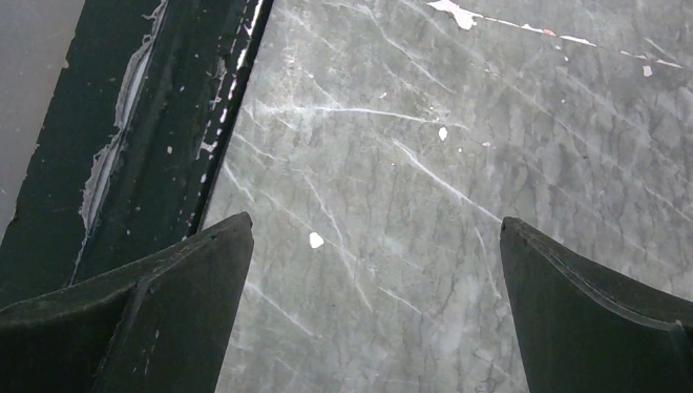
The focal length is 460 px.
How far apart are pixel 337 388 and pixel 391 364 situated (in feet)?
0.12

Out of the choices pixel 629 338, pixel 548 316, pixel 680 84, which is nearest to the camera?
pixel 629 338

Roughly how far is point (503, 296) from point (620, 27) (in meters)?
0.20

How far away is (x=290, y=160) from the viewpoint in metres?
0.30

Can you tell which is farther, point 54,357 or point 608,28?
point 608,28

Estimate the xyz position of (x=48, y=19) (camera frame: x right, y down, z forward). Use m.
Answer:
(-0.201, -0.120, 0.321)

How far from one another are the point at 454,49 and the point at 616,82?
11.0 centimetres

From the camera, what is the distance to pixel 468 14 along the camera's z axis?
0.964ft

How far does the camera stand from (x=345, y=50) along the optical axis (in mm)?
302

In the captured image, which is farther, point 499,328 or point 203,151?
point 203,151

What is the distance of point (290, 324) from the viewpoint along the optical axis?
295 millimetres

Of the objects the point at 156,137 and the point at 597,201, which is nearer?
the point at 597,201

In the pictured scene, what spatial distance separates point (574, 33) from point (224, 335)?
28.2cm

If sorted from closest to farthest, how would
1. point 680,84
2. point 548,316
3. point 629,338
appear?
point 629,338, point 548,316, point 680,84

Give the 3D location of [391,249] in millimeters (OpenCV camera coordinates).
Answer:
(29, 33, 290)

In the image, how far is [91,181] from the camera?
310mm

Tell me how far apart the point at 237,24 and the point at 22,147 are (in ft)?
0.53

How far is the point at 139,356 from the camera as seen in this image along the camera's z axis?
0.09 metres

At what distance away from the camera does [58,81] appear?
0.32 meters

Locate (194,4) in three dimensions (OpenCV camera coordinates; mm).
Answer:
(-102, -130, 312)

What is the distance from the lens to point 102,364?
80 millimetres

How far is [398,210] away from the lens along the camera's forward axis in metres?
0.29
